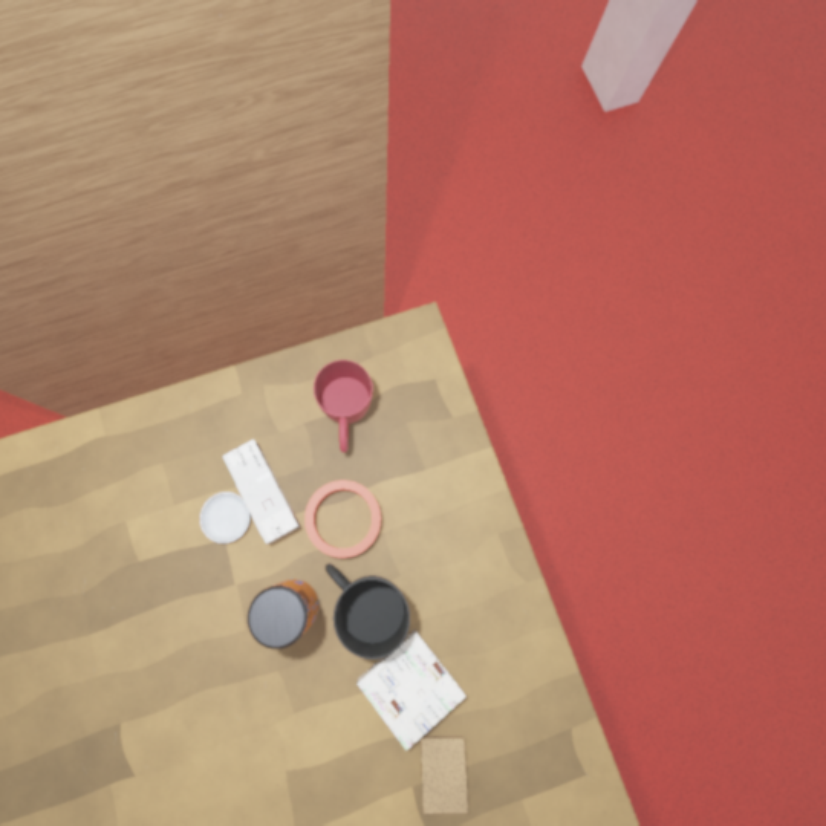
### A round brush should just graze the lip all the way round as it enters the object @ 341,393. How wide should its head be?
74 mm.

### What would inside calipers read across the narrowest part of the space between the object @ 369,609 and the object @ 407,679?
9 mm.

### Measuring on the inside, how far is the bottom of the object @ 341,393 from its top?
63 mm.

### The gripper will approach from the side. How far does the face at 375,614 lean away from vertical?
90 degrees.

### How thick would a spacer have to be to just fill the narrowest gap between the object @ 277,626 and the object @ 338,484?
44 mm.

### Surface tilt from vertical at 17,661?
90 degrees.

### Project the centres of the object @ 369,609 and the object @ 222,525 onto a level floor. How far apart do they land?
226 mm.

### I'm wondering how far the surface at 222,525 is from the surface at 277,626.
189 mm.

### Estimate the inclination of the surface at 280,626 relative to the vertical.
90 degrees.

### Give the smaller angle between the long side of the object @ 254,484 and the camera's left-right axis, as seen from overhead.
60 degrees.

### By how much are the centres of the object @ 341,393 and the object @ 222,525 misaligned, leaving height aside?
225 mm.

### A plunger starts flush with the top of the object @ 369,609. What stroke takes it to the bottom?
84 mm.

